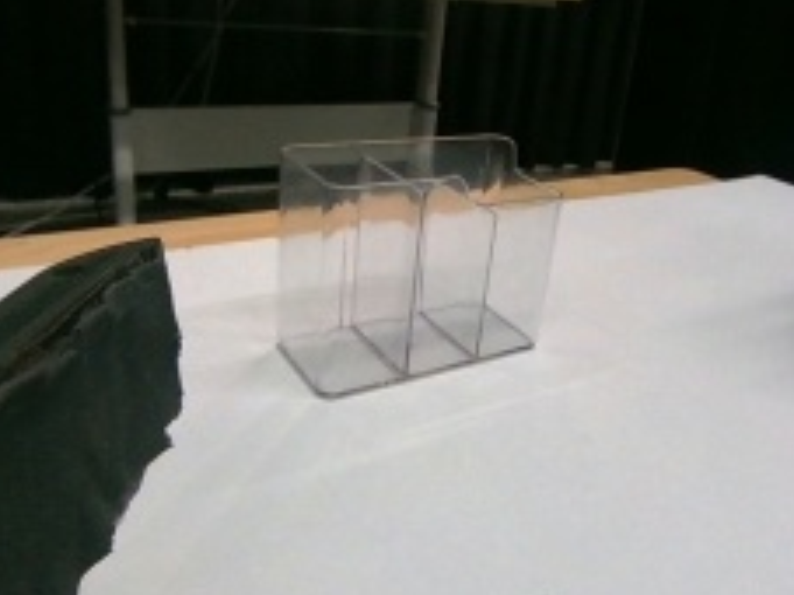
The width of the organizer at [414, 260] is 13.4 centimetres.
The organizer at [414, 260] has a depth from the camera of 33.9 centimetres.
